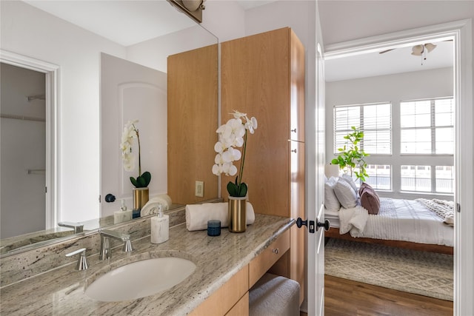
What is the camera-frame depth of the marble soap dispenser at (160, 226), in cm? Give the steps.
Edges: (159, 203), (159, 243)
Real size across the view ≈ 18.9 cm
Apparent size = 243 - 203 = 40 px
Focal length ≈ 250 px
Depth = focal length * real size / apparent size = 250 * 18.9 / 40 = 118.1 cm
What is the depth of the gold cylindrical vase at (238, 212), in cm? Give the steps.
Edges: (237, 197), (237, 233)
Real size across the view ≈ 19.4 cm
Apparent size = 233 - 197 = 36 px
Depth = focal length * real size / apparent size = 250 * 19.4 / 36 = 134.7 cm
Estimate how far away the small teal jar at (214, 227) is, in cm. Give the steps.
Edges: (214, 219), (214, 236)
Real size across the view ≈ 8.8 cm
Apparent size = 236 - 219 = 17 px
Depth = focal length * real size / apparent size = 250 * 8.8 / 17 = 129.4 cm
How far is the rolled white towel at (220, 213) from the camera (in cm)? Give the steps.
Edges: (185, 218), (254, 211)
Real size across the view ≈ 39.1 cm
Apparent size = sqrt((254 - 185)^2 + (218 - 211)^2) = 69 px
Depth = focal length * real size / apparent size = 250 * 39.1 / 69 = 141.7 cm
